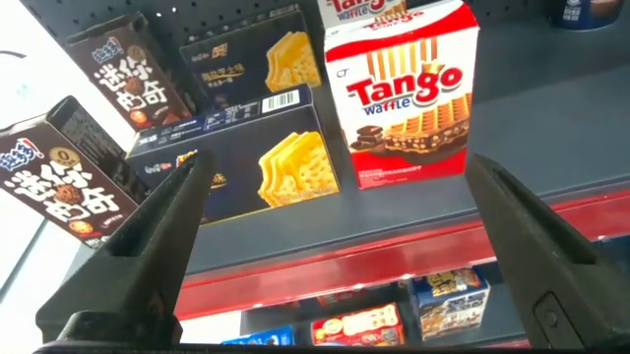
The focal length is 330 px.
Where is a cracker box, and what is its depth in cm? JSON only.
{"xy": [399, 60], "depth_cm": 21.5}
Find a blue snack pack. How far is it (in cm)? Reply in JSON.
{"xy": [279, 337], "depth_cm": 56.2}
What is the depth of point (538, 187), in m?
0.27
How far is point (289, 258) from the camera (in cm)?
28.5
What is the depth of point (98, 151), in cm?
28.6
